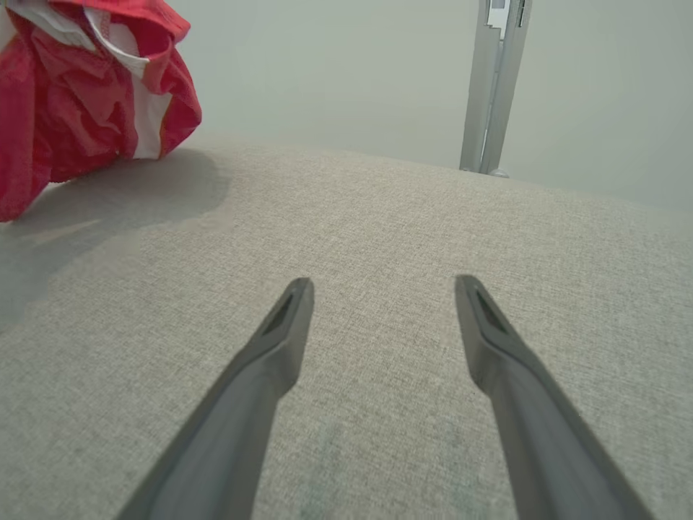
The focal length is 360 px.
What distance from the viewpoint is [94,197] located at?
325 mm

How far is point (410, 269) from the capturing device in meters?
0.21

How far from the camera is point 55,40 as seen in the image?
236 mm

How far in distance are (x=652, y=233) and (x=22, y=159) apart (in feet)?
1.52

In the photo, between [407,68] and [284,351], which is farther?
[407,68]

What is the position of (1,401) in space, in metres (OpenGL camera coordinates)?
(-0.164, -0.067, -0.172)

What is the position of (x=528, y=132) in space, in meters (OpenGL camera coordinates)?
(0.312, 0.218, -0.587)

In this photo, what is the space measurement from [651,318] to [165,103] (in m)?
0.37

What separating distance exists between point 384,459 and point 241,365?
8.5cm

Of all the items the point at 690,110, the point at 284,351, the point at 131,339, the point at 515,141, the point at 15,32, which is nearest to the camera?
the point at 284,351

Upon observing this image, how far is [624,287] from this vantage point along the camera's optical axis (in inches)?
7.65

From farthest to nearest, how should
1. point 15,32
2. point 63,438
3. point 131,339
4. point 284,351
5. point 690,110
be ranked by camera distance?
point 690,110
point 15,32
point 131,339
point 63,438
point 284,351

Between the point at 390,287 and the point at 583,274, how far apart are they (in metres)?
0.12

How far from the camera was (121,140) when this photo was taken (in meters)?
0.32

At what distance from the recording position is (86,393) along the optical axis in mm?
169

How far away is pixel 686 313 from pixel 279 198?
10.99 inches

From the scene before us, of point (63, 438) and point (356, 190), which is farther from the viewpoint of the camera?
point (356, 190)

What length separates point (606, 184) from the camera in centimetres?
56.6

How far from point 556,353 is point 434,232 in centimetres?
11.2

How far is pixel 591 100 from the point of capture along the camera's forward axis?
20.29 inches

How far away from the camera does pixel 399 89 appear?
25.24 inches

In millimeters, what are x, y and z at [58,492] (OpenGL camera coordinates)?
(-111, -90, -138)
